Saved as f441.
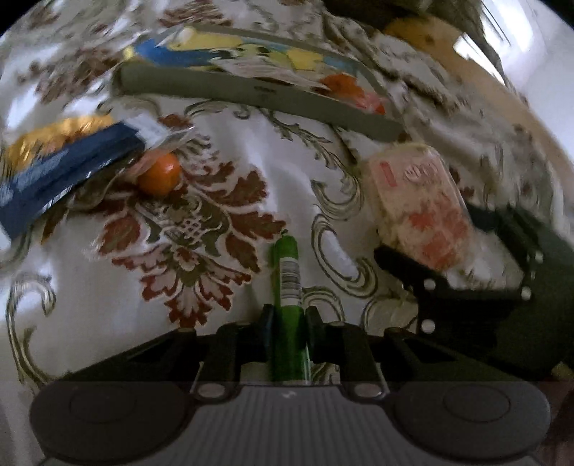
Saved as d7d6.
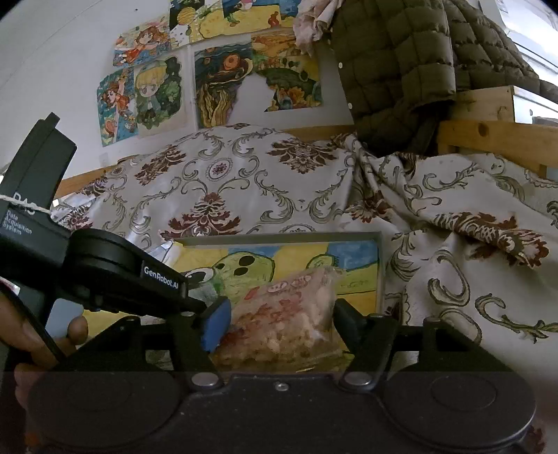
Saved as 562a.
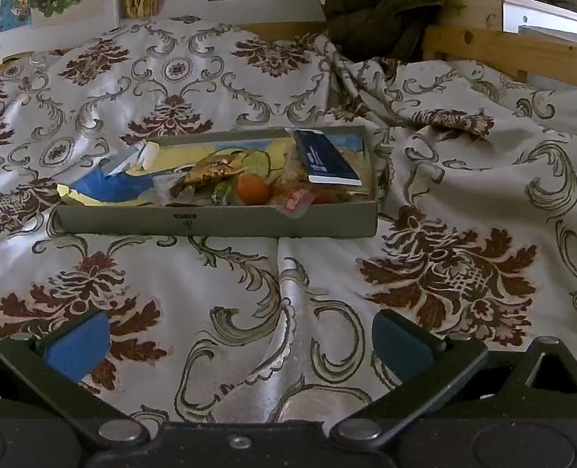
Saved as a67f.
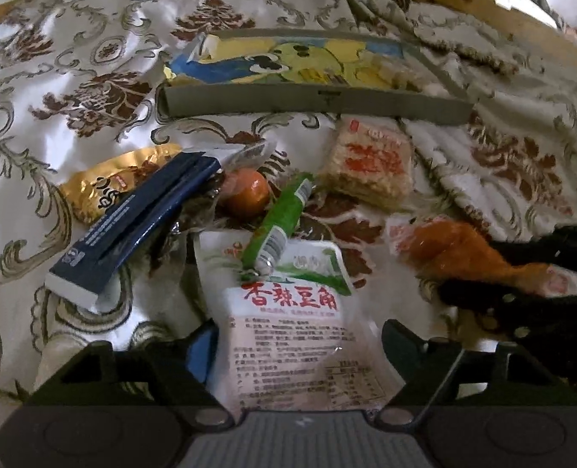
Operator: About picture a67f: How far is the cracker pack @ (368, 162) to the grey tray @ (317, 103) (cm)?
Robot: 10.4 centimeters
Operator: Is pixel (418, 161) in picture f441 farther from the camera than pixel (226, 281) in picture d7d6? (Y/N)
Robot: N
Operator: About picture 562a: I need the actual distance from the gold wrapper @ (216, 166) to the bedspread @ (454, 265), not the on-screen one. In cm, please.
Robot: 26.4 centimeters
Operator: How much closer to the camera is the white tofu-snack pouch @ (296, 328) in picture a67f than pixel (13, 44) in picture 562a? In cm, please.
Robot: 89.7 centimeters
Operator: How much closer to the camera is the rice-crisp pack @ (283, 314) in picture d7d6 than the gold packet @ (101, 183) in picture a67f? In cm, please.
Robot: 6.6 centimeters
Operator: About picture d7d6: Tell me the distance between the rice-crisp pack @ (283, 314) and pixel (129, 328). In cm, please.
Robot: 7.1 centimeters
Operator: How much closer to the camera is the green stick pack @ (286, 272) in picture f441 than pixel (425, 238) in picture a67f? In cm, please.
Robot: 3.4 centimeters
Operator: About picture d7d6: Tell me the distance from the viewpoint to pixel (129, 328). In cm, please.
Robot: 7.5 centimeters
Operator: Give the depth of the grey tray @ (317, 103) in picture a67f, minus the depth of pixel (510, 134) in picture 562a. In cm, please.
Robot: -7.2 centimeters
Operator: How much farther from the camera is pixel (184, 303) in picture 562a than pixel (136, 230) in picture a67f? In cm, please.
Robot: 15.9 centimeters
